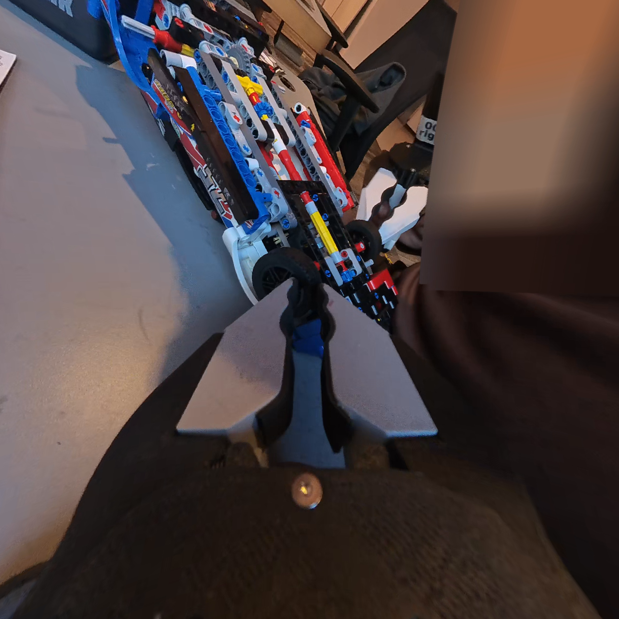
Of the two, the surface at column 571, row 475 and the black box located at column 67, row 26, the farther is the black box located at column 67, row 26.
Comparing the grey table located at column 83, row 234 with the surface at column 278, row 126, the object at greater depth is the surface at column 278, row 126.
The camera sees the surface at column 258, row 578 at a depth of 4.0 centimetres.
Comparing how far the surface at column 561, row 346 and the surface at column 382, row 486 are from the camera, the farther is the surface at column 561, row 346.
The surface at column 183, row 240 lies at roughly 17.4 centimetres from the camera.
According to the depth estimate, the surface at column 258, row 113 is 18.3 centimetres from the camera.
